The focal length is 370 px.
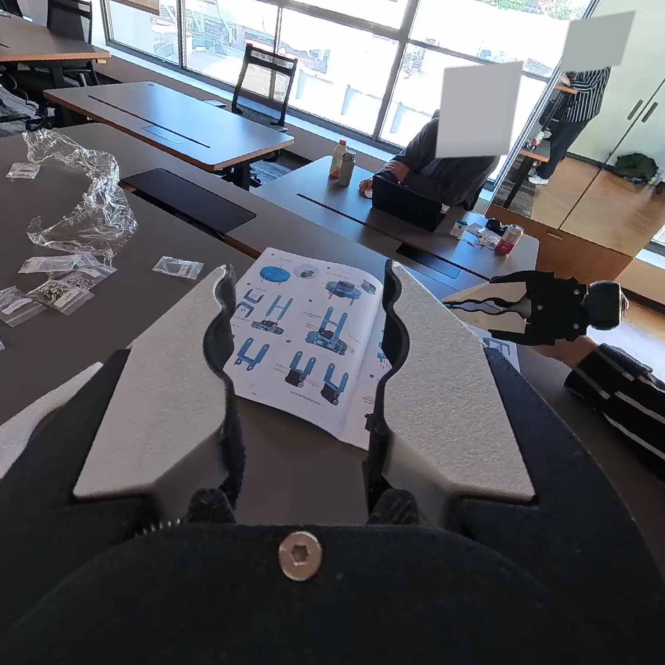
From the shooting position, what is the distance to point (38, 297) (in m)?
0.42

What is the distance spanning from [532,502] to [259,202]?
727 millimetres

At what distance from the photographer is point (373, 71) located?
3091 mm

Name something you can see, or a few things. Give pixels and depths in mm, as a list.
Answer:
- open instruction booklet (302, 340): 463 mm

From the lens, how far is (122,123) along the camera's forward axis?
5.672ft

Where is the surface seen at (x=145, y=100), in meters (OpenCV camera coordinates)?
(-1.157, -1.440, 2.077)

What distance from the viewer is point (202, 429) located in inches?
2.87

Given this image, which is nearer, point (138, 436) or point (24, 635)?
point (24, 635)

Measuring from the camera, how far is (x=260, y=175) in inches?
125.67

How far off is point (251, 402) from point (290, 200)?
4.449 feet

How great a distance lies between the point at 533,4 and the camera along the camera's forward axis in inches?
95.86

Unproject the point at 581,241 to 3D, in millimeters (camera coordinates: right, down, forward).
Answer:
(1678, -636, 2559)

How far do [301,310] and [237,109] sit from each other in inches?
107.93

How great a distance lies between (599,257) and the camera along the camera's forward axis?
257.6 centimetres

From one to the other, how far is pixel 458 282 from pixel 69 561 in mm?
1466

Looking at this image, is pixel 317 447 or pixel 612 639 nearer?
pixel 612 639

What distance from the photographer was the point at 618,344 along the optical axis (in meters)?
2.56

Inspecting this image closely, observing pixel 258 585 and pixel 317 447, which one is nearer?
pixel 258 585
